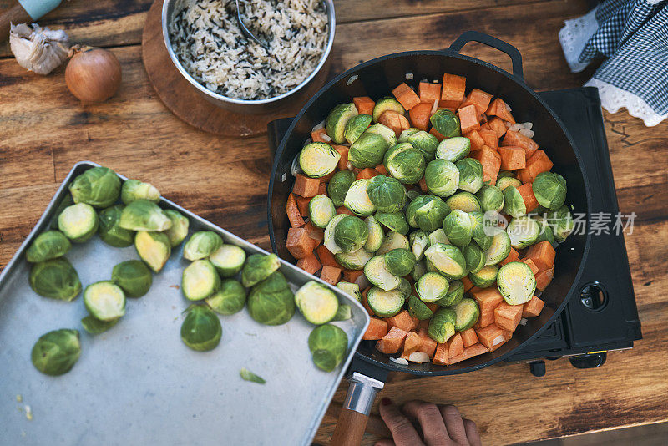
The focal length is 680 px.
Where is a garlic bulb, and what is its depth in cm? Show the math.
Location: (38, 48)
Opposite edges: (9, 38), (67, 57)
Span in the image = √((67 − 9)² + (57 − 38)²) = 61 px
Actual span ≈ 6.5 cm
Distance = focal length × actual span ÷ span in the image = 680 × 6.5 ÷ 61 = 72.5 cm
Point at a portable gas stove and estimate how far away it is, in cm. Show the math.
Location: (604, 262)
Opposite edges: (541, 94), (604, 362)
Span in the image = √((604 − 541)² + (362 − 94)²) = 275 px
Actual span ≈ 28.2 cm
Distance = focal length × actual span ÷ span in the image = 680 × 28.2 ÷ 275 = 69.7 cm
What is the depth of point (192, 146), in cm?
76.4
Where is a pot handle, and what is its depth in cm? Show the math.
Location: (493, 45)
Opposite edges: (461, 35), (521, 61)
Span in the image = √((521 − 461)² + (61 − 35)²) = 65 px
Actual span ≈ 6.4 cm
Distance = focal length × actual span ÷ span in the image = 680 × 6.4 ÷ 65 = 67.0 cm
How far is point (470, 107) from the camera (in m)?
0.68
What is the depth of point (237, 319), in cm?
53.6
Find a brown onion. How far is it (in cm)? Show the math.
Location: (93, 74)
Opposite edges: (73, 48), (112, 95)
Span in the image = √((112 − 73)² + (95 − 48)²) = 61 px
Actual span ≈ 6.4 cm
Distance = focal length × actual span ÷ span in the image = 680 × 6.4 ÷ 61 = 71.3 cm
